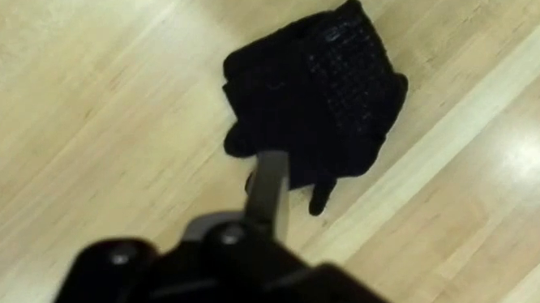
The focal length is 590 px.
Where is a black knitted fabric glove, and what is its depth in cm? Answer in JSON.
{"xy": [315, 90], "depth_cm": 35.0}
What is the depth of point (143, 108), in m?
0.370
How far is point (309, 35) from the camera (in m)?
0.352
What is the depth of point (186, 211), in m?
0.387
